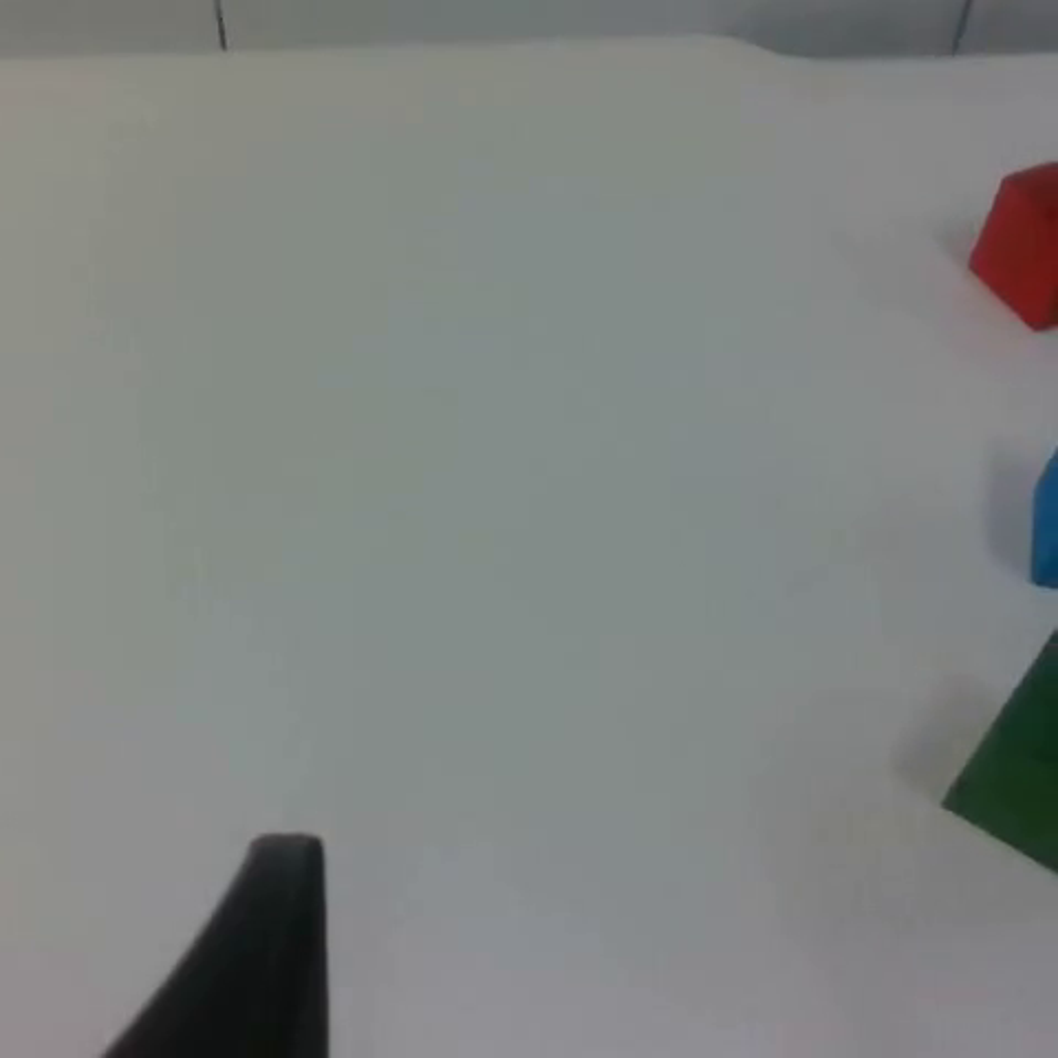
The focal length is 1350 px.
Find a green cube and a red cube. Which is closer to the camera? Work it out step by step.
Green cube: pixel (1006, 787), depth ≈ 41.9 cm
Red cube: pixel (1017, 252), depth ≈ 57.4 cm
Compare the depths: 41.9 < 57.4
Closer to the camera: green cube
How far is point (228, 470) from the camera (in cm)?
55.1
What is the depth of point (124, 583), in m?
0.52
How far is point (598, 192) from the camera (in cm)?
65.3
